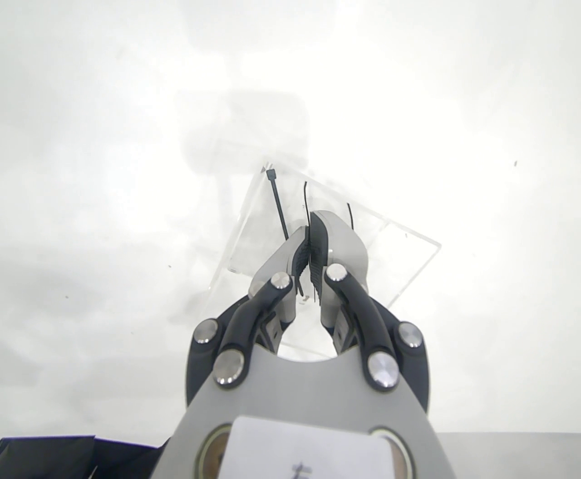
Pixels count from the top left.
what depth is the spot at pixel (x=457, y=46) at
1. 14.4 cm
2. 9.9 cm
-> 2.
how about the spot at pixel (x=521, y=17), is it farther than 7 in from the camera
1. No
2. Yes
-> 1.
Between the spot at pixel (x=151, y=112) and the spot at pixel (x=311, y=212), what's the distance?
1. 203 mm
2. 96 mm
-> 2.
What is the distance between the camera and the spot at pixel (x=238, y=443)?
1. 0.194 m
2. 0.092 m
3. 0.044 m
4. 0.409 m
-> 3.
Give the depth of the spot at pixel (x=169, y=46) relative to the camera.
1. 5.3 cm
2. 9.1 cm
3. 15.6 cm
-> 2.
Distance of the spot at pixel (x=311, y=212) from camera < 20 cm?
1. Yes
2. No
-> 1.
